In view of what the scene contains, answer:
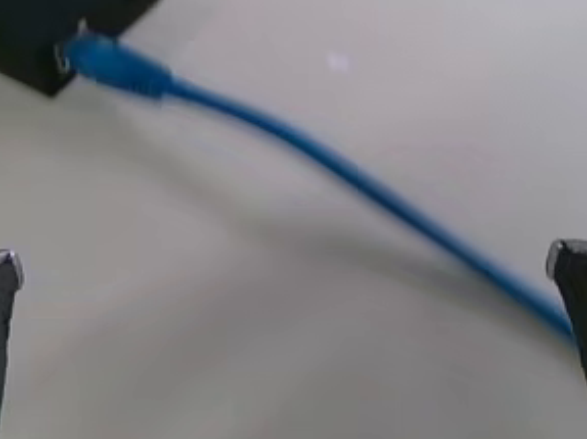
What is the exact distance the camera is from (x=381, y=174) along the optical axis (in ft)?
0.66

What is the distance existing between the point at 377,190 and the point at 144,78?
7.2 centimetres

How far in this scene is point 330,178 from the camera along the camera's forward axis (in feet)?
0.66

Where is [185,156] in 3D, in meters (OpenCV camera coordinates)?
(-0.028, -0.017, 0.210)

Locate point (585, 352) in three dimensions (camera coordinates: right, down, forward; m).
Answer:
(0.034, 0.016, 0.098)

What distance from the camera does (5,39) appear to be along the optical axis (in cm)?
22.0

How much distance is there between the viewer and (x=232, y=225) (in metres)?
0.19

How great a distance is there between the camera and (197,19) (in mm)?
245

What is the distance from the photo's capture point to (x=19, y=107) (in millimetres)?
224

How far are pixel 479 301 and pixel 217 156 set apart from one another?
7.6cm

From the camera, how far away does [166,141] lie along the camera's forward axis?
213 mm

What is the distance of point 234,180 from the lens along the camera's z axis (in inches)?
7.97

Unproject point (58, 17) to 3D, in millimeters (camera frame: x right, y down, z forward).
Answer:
(-67, -58, 225)

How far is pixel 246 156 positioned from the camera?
0.21 meters
